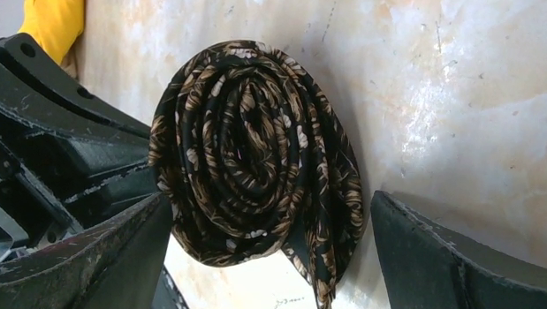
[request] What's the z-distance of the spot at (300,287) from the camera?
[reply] 19.5 centimeters.
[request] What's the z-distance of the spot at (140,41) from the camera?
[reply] 36.0 centimeters.
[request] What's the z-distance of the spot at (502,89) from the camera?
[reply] 11.2 centimeters.
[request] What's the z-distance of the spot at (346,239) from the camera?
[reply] 15.7 centimeters.
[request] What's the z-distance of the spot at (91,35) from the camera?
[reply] 51.1 centimeters.
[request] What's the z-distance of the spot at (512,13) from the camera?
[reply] 10.8 centimeters.
